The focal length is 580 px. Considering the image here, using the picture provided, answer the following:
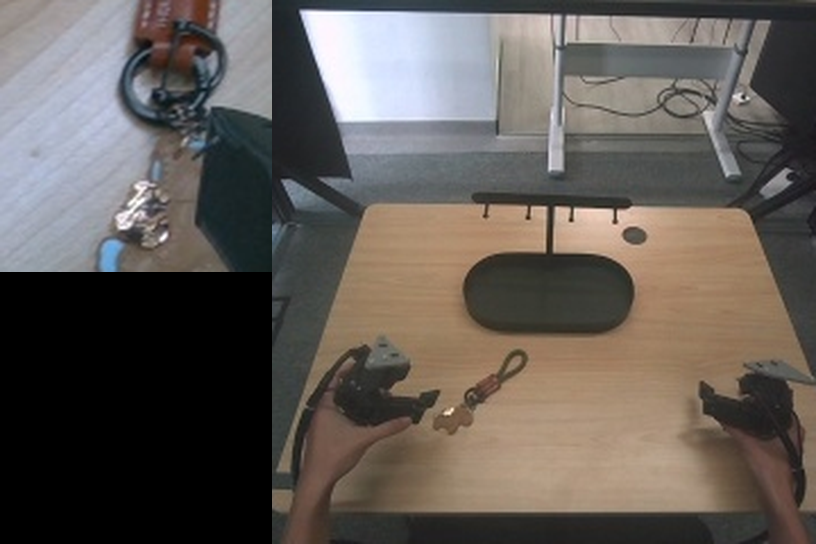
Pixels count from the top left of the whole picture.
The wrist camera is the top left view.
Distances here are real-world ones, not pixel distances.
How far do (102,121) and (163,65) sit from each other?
0.027 metres

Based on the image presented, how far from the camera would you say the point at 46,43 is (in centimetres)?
19.5

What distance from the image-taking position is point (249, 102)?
20.1 cm

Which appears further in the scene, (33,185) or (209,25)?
(209,25)

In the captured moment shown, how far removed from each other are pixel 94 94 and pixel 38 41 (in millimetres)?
27

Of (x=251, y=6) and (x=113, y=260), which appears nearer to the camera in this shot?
(x=113, y=260)

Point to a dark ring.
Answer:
(169, 78)

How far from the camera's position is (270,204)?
92 mm

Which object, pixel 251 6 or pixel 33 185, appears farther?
pixel 251 6

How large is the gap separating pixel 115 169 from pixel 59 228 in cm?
2.6

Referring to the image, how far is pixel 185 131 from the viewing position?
0.614 feet

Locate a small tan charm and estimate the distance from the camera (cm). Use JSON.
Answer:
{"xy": [150, 244], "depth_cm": 16.9}

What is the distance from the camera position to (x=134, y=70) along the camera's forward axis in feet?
0.633

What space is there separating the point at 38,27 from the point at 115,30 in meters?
0.026

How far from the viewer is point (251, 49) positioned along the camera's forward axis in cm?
21.0

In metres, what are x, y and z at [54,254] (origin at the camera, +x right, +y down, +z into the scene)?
(-0.024, 0.035, 0.167)

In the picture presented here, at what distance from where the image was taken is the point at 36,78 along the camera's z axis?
0.620 feet

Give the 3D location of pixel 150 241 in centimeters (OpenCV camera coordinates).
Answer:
(0.3, 3.0, 16.9)

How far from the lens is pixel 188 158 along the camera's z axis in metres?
0.182
